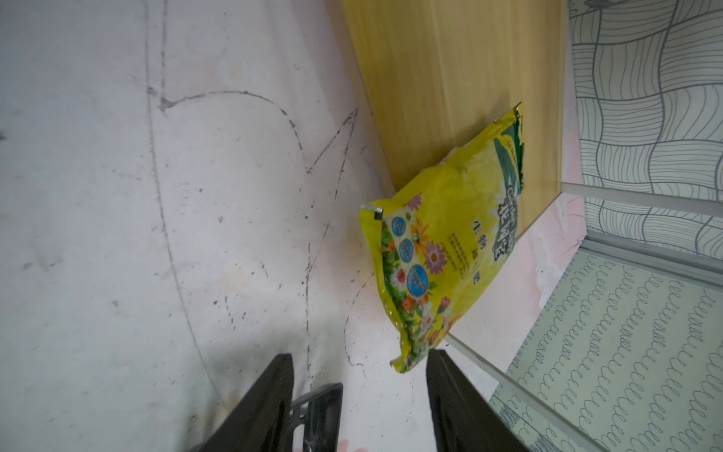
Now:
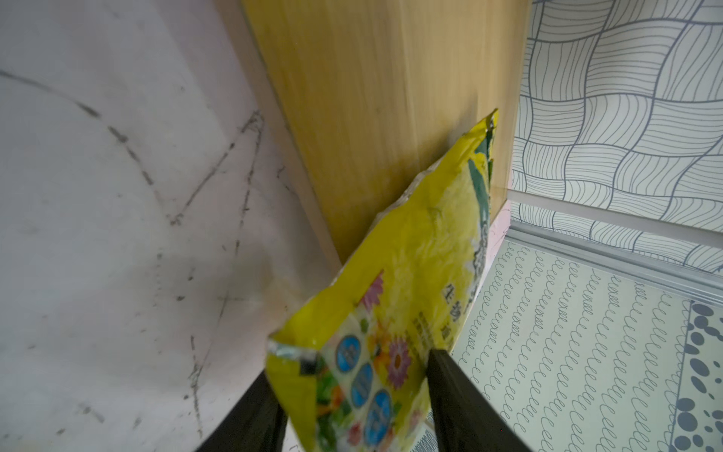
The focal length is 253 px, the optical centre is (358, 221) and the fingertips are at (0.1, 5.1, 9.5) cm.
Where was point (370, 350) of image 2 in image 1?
[411, 234]
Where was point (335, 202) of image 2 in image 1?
[396, 159]
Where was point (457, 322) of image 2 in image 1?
[483, 250]
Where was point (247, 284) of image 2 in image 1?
[339, 219]
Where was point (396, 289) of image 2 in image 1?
[430, 207]
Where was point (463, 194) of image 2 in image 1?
[487, 160]
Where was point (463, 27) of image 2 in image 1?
[490, 47]
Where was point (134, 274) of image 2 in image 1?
[288, 197]
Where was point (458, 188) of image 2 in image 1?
[482, 156]
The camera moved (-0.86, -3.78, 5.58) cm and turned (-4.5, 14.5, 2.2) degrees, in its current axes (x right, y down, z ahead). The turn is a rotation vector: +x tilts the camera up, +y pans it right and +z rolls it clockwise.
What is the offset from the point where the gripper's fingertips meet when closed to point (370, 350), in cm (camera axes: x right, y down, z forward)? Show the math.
In image 1: (411, 234)
Lens distortion: small
Corrected for the turn = (411, 234) rotated by (4.5, -14.5, -2.2) degrees = (346, 213)
Shift in y = 213 − 350 = -137 px
Pixels from centre = 213 − 221 = -8 px
Depth = (focal length × move down − pixels from centre × move ahead) ÷ shift = (253 × (-3.78) − (-8) × 5.58) ÷ (-137) = (-956.34 − (-44.64)) ÷ (-137) = -911.7 ÷ (-137) = 6.7 cm
Right of the camera ≈ 0.3 cm
Down from the camera ≈ 3.2 cm
Offset = (right, down, depth) − fingertips = (0.3, 3.2, 6.7) − (0.1, 5.1, 9.5) = (0.2, -1.9, -2.8) cm
Between the fingers? no
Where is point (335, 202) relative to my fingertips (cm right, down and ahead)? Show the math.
In image 1: (396, 159)
Lens distortion: small, but non-square pixels can throw off triangulation
Depth ≈ 8.3 cm
Right of the camera = (x − centre x) × depth ÷ focal length = (335 − 358) × 8.3 ÷ 253 = -0.8 cm
Down from the camera = (y − centre y) × depth ÷ focal length = (202 − 221) × 8.3 ÷ 253 = -0.6 cm
Offset = (right, down, depth) − fingertips = (-0.8, -0.6, 8.3) − (0.1, 5.1, 9.5) = (-0.9, -5.7, -1.2) cm
Between the fingers? no
